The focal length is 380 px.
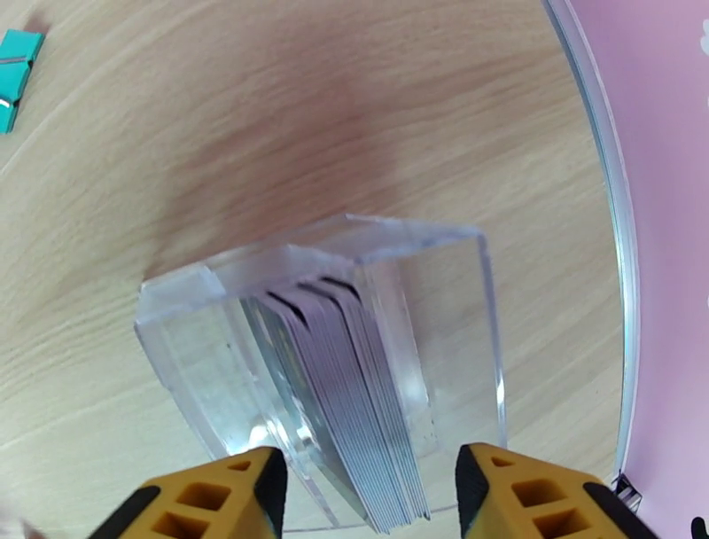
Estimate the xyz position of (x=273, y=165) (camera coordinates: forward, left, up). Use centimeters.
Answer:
(13.3, 3.5, 4.2)

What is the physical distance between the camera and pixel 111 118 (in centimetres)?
11.2

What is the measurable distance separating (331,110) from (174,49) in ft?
0.24

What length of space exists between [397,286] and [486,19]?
13.0 centimetres

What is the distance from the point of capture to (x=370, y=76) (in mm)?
130

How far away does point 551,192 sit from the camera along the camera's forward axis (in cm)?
15.8

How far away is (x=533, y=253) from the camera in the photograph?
0.16m

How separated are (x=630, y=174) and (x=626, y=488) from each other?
394mm

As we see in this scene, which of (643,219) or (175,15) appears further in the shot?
(643,219)

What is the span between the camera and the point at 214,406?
15.3 centimetres

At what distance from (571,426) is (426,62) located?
232mm

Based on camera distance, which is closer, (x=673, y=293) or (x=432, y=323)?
(x=432, y=323)

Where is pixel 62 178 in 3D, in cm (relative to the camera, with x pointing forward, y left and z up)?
(11.3, 13.2, 4.3)

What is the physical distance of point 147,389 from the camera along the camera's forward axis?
145mm

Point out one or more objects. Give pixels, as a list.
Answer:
- clear plastic box (447, 292)

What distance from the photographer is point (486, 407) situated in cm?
18.4

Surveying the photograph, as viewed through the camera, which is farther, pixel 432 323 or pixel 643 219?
pixel 643 219

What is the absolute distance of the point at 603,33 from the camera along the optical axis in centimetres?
16.2
